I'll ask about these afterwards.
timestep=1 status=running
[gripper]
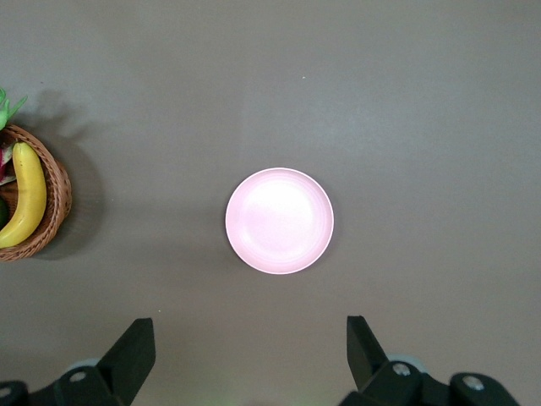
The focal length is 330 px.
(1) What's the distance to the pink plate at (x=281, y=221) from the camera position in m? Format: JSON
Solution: {"answer_m": 0.612}
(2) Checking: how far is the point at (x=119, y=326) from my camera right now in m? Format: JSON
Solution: {"answer_m": 0.657}
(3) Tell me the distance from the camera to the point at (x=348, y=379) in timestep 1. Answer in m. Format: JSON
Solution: {"answer_m": 0.655}
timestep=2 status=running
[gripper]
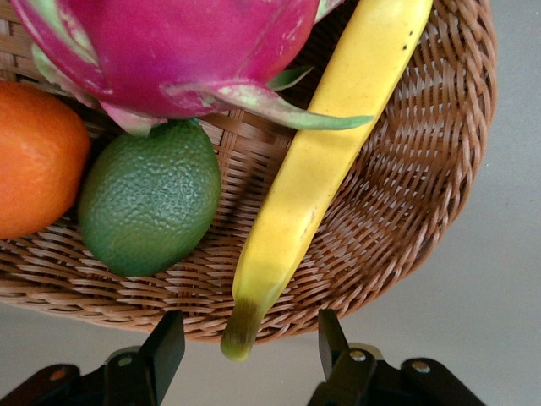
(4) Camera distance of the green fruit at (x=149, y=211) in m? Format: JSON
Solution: {"answer_m": 0.148}
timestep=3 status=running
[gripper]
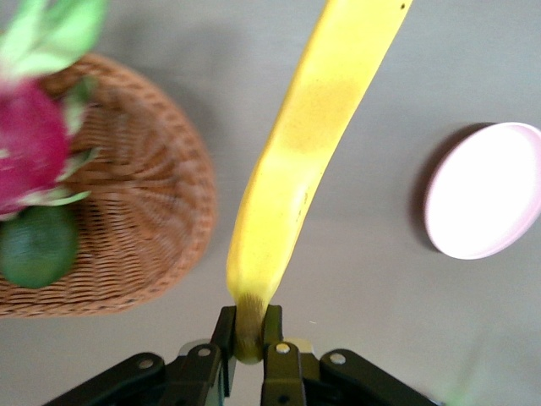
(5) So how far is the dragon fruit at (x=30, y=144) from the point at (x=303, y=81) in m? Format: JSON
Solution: {"answer_m": 0.192}
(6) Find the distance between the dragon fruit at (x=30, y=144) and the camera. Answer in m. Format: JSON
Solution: {"answer_m": 0.217}
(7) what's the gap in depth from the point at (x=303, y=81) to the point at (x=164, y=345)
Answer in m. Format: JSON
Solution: {"answer_m": 0.301}
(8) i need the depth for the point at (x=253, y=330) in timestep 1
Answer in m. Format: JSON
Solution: {"answer_m": 0.648}
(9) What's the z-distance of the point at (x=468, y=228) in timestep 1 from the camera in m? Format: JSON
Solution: {"answer_m": 0.607}
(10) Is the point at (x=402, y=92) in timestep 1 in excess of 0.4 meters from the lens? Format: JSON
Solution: {"answer": true}
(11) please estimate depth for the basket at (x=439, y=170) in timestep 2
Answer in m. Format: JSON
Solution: {"answer_m": 0.178}
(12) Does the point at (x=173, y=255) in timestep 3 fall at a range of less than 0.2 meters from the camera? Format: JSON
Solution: {"answer": false}
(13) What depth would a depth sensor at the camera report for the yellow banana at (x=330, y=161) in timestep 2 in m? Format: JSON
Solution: {"answer_m": 0.170}
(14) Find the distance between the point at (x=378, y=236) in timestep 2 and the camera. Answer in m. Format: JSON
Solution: {"answer_m": 0.197}
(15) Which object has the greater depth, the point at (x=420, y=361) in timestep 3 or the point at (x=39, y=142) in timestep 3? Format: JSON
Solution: {"answer": "point at (x=420, y=361) in timestep 3"}
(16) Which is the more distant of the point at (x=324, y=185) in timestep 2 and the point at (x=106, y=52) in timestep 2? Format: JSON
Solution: {"answer": "point at (x=324, y=185) in timestep 2"}
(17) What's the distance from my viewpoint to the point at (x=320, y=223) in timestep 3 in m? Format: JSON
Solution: {"answer_m": 0.425}
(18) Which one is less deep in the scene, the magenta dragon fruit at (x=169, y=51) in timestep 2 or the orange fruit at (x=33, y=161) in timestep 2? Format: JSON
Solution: {"answer": "magenta dragon fruit"}
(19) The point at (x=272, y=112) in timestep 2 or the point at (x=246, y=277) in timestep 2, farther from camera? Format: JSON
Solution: {"answer": "point at (x=246, y=277) in timestep 2"}
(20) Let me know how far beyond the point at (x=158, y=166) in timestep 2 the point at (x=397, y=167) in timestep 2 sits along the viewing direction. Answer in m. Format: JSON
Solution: {"answer_m": 0.052}
